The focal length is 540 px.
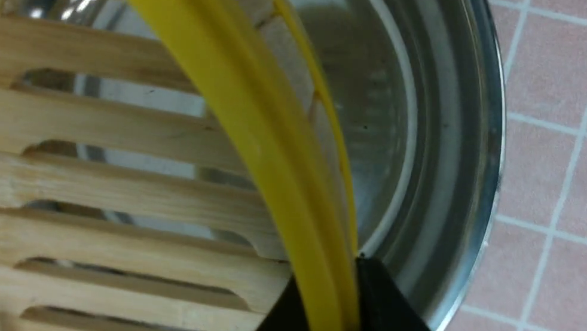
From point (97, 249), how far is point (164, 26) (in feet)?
0.287

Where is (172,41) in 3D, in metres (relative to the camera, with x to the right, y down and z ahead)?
(-0.014, -0.015, 0.065)

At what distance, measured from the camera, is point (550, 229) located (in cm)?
23.6

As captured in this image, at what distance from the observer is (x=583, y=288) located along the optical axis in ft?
0.766

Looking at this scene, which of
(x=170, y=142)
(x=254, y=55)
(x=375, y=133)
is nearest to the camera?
(x=254, y=55)

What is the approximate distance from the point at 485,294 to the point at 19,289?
0.192m

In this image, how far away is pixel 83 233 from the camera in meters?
0.135

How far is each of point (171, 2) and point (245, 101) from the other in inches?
0.55

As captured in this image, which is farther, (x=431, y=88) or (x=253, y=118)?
(x=431, y=88)

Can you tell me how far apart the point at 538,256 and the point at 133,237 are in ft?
0.602

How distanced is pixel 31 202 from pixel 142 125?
0.115 feet

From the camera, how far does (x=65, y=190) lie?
0.433ft

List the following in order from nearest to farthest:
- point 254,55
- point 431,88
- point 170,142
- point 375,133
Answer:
point 254,55, point 170,142, point 431,88, point 375,133

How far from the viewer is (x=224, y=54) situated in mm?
65

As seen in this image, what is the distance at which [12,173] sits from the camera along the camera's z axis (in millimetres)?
132

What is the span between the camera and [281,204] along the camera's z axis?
0.240ft

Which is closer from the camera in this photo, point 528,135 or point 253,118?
point 253,118

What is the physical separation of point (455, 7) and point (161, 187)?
11.8 cm

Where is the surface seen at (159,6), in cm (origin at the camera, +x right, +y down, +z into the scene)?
(-1.5, -1.8, 6.3)

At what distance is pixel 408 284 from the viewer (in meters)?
0.197

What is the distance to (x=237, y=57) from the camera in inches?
2.58

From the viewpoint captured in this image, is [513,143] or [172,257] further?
[513,143]

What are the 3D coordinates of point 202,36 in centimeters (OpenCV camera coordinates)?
(-1.1, -1.5, 6.4)
